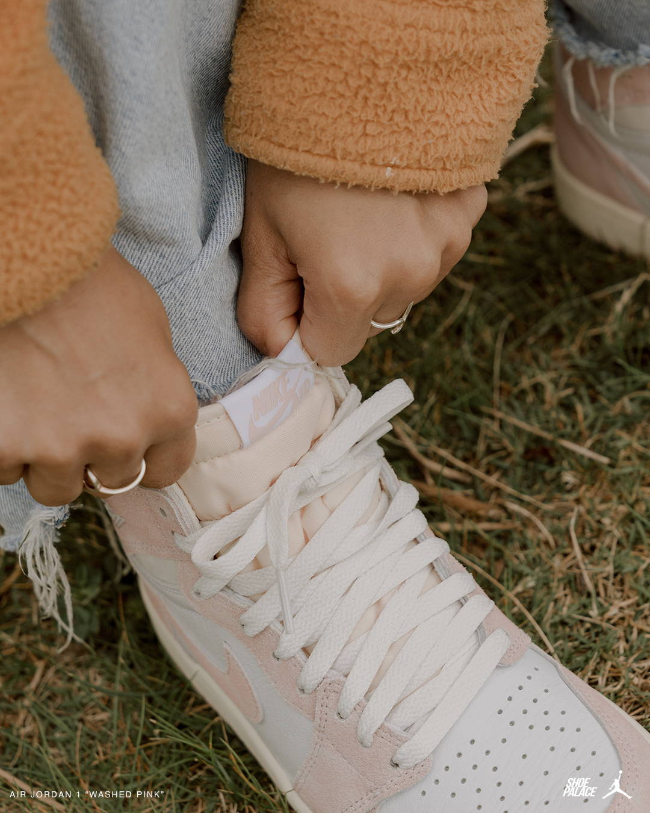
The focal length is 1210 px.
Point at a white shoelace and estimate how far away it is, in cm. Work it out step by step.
Location: (357, 585)
Edge pixels: (289, 468), (445, 732)
Span in pixels = √((445 − 289)² + (732 − 468)²) = 307 px
True span ≈ 12.0 cm
Depth = focal length × true span ÷ span in pixels = 1210 × 12.0 ÷ 307 = 47.3 cm
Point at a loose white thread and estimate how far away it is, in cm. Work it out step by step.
Location: (47, 569)
Edge pixels: (32, 512), (65, 647)
Span in pixels = √((65 − 32)² + (647 − 512)²) = 139 px
True span ≈ 5.7 cm
Depth = focal length × true span ÷ span in pixels = 1210 × 5.7 ÷ 139 = 49.6 cm
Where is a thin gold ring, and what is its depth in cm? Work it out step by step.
Location: (103, 489)
Edge pixels: (83, 486), (141, 479)
Span in pixels = √((141 − 83)² + (486 − 479)²) = 58 px
True span ≈ 2.0 cm
Depth = focal length × true span ÷ span in pixels = 1210 × 2.0 ÷ 58 = 41.7 cm
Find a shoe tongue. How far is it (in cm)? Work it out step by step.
Location: (256, 434)
Edge pixels: (192, 507), (313, 364)
Span in pixels = √((313 − 192)² + (507 − 364)²) = 187 px
True span ≈ 7.2 cm
Depth = focal length × true span ÷ span in pixels = 1210 × 7.2 ÷ 187 = 46.6 cm
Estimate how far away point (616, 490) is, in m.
0.592
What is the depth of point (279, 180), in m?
0.443
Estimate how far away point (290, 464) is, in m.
0.474
